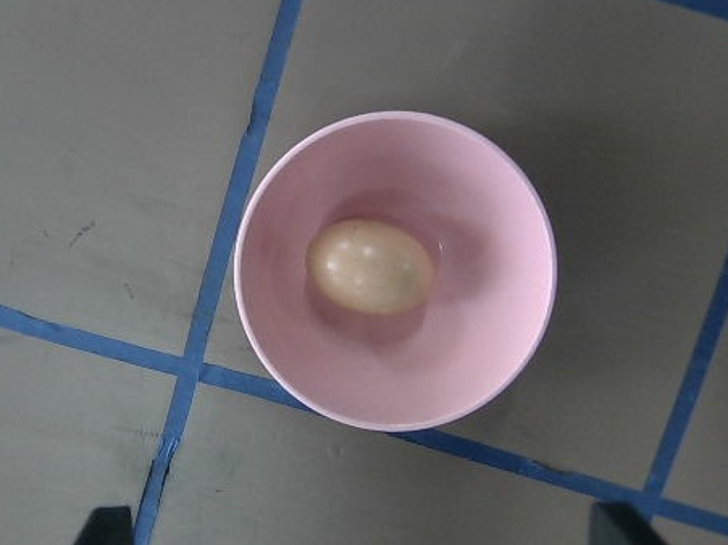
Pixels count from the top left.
### i wonder if the pink bowl is wider than 27 centimetres
Answer in JSON.
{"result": false}

### Is the egg's width bigger than 8.4 centimetres? Answer in JSON.
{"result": false}

### Between the pink bowl near (417, 171) and the egg near (367, 263), how far is it? Measure in cm. Answer in JSON.
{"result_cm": 4.8}

